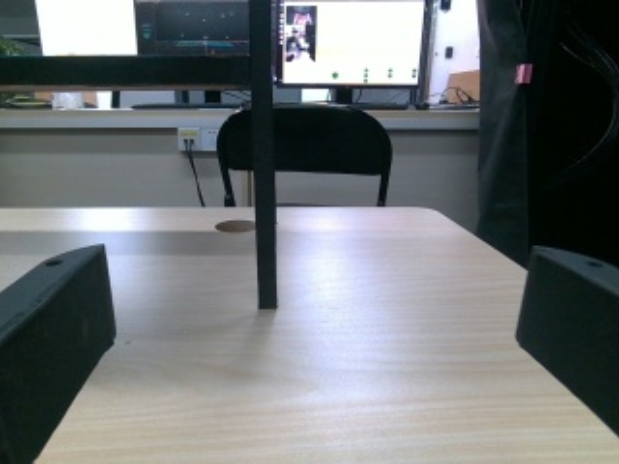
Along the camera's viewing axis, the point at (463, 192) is 1.53 m out.
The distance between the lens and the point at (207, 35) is 1.67 m.
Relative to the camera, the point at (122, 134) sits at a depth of 1.40 m.
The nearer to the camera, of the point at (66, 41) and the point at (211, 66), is the point at (211, 66).
